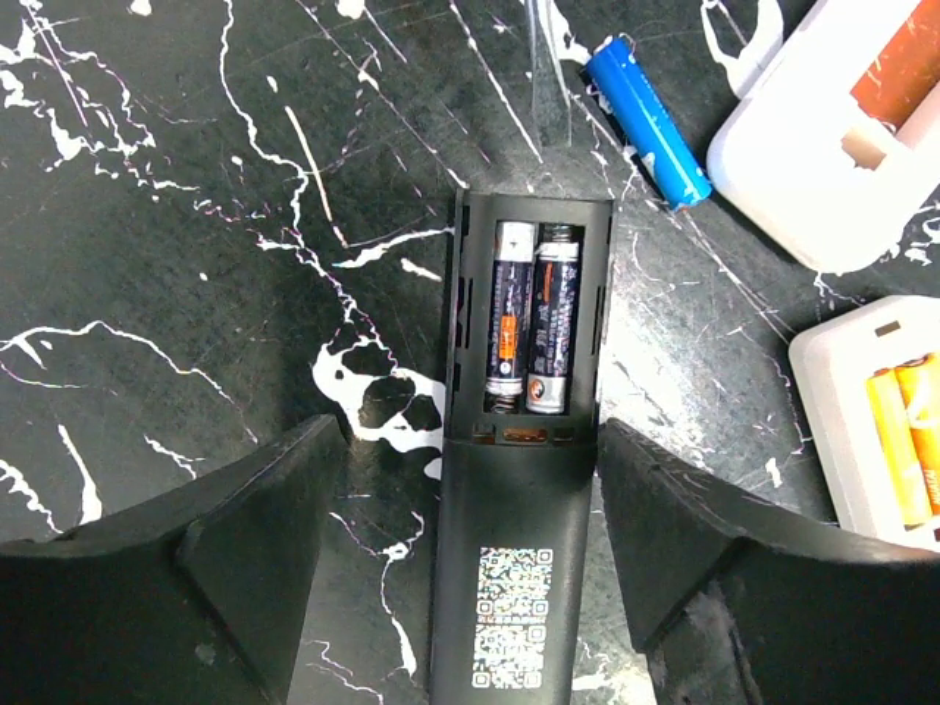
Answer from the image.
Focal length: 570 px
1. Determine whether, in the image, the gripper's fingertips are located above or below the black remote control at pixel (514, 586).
Above.
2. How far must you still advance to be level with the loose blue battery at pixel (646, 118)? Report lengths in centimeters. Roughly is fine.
5 centimeters.
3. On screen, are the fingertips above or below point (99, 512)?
Above.
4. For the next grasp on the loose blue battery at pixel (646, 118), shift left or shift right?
Right.
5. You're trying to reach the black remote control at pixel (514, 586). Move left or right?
Right.
